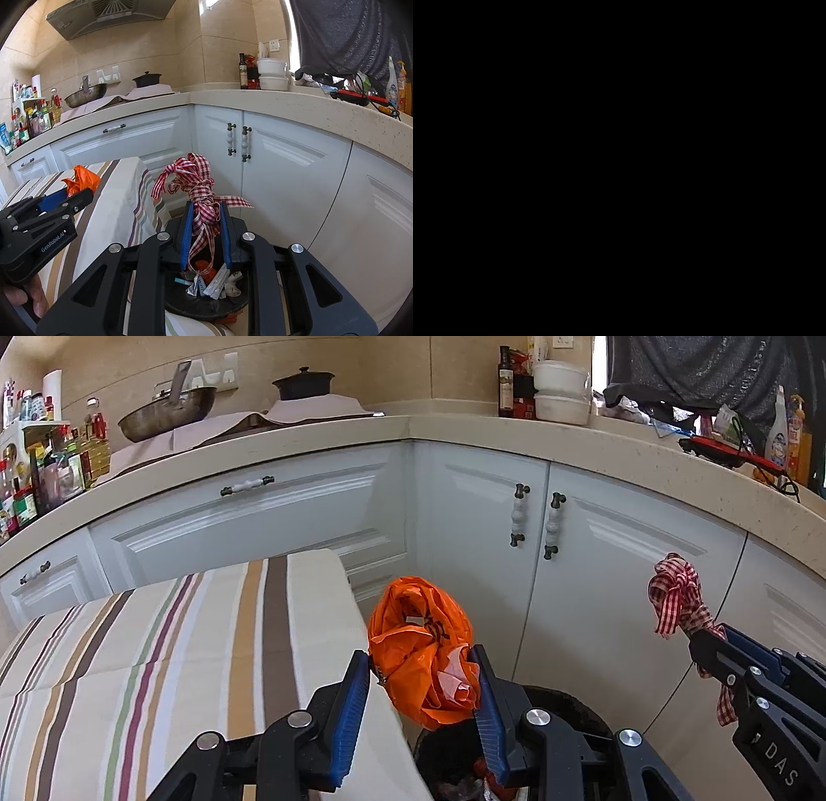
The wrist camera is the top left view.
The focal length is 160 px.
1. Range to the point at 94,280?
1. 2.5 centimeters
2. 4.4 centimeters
2.
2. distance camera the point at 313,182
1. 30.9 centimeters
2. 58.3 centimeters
1.
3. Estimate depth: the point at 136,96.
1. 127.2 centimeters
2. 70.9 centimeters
2.
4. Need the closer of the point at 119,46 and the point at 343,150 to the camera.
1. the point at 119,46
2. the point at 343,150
2.
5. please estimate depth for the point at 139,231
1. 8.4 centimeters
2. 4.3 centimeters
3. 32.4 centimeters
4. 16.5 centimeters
3.
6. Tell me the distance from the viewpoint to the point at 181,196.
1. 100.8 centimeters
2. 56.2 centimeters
1.
